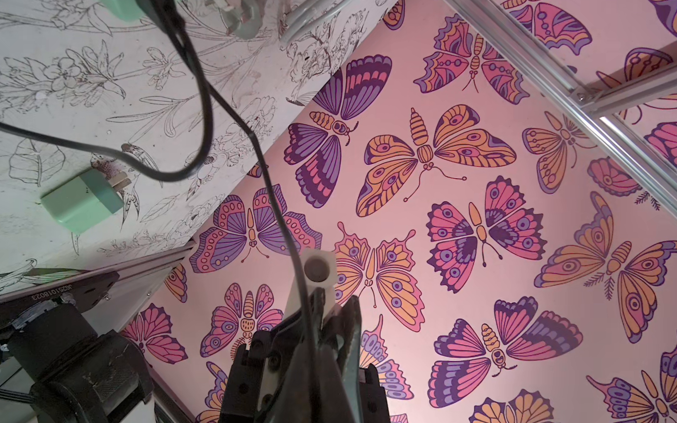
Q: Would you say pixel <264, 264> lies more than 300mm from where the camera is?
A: yes
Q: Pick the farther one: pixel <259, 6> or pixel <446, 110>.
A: pixel <446, 110>
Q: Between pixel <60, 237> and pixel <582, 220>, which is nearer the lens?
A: pixel <60, 237>
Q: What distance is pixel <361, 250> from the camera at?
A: 598mm
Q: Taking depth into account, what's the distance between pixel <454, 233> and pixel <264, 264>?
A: 404mm
